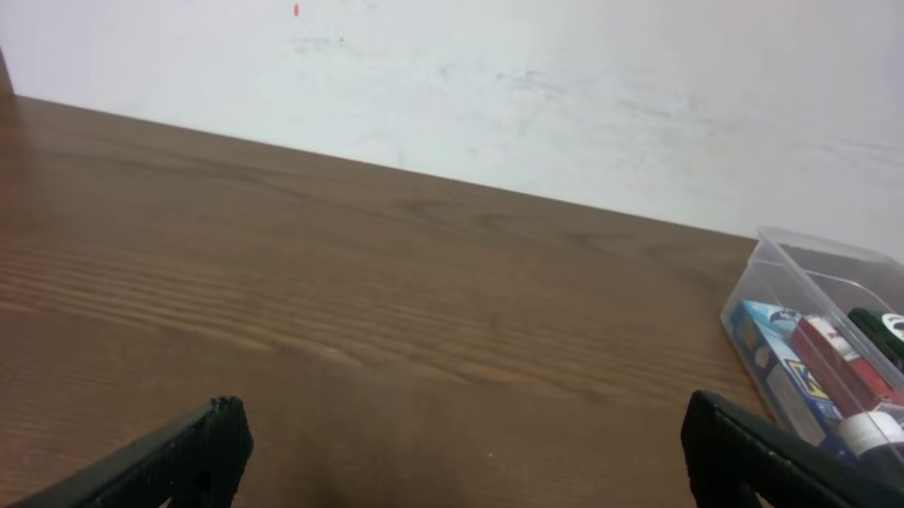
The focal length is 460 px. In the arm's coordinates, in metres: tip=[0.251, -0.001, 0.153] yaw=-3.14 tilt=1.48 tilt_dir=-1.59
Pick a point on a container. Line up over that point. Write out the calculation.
Container: pixel (824, 374)
Where the gripper would land: below the image
Error right in the image ≈ 0.304 m
Error up in the image ≈ 0.178 m
Image right, in the arm's axes = (cos(yaw), sin(yaw)) = (cos(-3.14), sin(-3.14)) = (-1.000, -0.002)
Image up, in the arm's axes = (-sin(yaw), cos(yaw)) = (0.002, -1.000)
Move = error right × image right + error up × image up = 0.304 × (-1.000, -0.002) + 0.178 × (0.002, -1.000) = (-0.304, -0.179) m
New position = tip + move = (0.251, -0.001) + (-0.304, -0.179) = (-0.053, -0.180) m
Distance to move = √((-0.304)² + (-0.179)²) = 0.353 m
Lined up before the move (within 0.02 m)? 0.353 ≥ 0.02, so no
